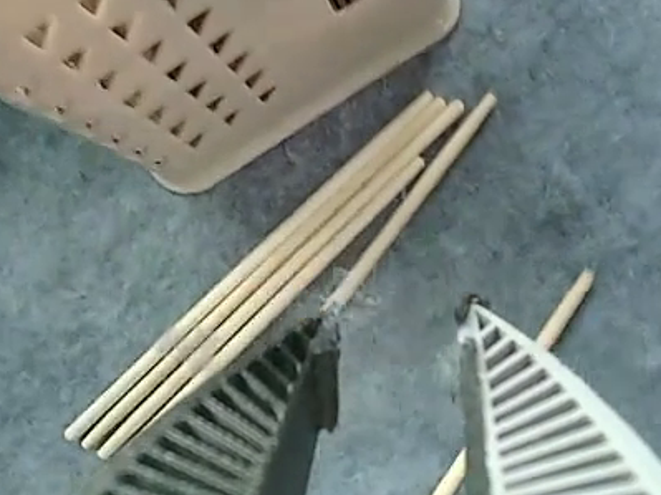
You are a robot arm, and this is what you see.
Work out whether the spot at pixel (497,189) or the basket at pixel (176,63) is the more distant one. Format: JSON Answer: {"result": "spot at pixel (497,189)"}
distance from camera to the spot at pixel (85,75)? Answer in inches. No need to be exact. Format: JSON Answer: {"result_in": 8}
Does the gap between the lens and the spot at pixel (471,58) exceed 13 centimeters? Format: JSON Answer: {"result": true}
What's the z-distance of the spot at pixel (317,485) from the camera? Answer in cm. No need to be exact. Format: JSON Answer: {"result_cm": 28}
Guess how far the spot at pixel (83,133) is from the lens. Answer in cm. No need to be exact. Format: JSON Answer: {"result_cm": 23}
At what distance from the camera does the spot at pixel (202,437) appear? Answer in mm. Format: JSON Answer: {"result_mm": 100}
